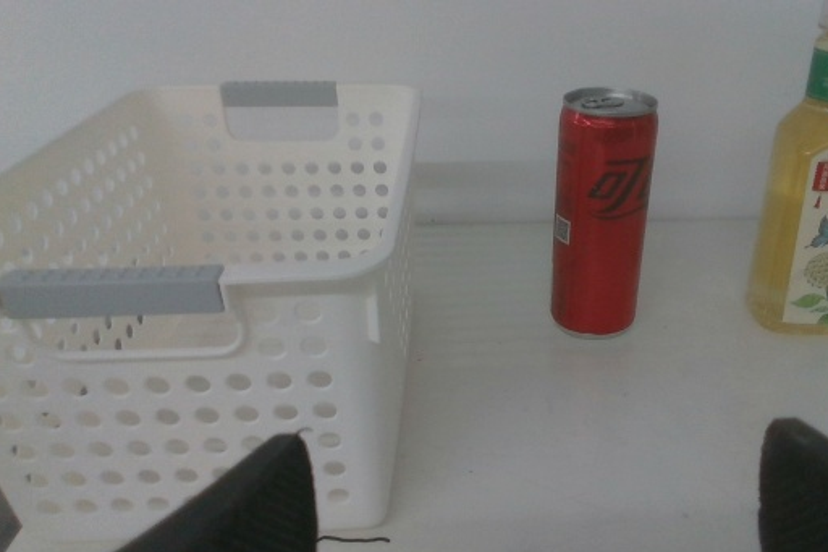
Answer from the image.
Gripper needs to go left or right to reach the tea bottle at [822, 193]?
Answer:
right
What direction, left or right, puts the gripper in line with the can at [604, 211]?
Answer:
right
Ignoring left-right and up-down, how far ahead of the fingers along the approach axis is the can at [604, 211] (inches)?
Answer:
around 12in
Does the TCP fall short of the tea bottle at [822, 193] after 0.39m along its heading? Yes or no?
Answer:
no
